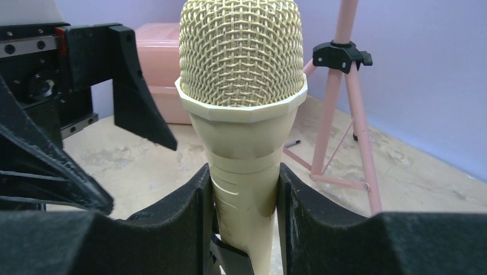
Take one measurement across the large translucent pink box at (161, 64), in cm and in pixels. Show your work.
Real span ≈ 25.5 cm
Endpoints: (156, 23), (168, 122)
Span in pixels = √((168 − 156)² + (122 − 23)²) = 100 px
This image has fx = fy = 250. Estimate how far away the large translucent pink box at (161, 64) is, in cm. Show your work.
Distance from the camera = focal length × real span / span in pixels = 250 × 25.5 / 100 = 63.8 cm
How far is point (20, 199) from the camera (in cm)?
16.6
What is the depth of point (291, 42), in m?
0.078
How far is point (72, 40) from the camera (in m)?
0.186
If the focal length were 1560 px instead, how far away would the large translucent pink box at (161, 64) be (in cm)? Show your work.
Distance from the camera = focal length × real span / span in pixels = 1560 × 25.5 / 100 = 397.8 cm
